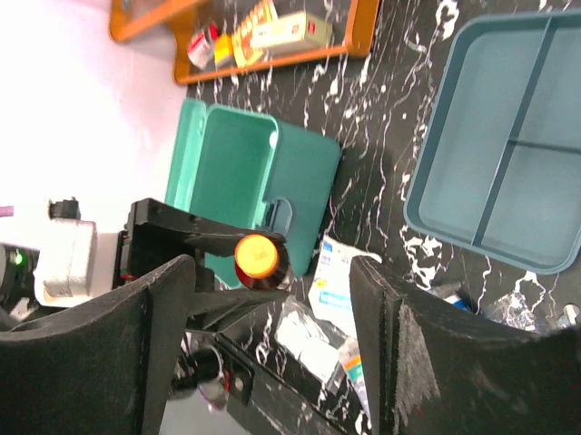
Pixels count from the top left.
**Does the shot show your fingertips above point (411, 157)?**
No

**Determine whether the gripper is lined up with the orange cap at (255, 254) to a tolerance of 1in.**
No

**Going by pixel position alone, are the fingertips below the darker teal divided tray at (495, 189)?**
Yes

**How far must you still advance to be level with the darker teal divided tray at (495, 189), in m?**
0.156m

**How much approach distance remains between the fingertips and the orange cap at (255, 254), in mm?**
63mm

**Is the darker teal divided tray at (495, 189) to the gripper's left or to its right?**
Right

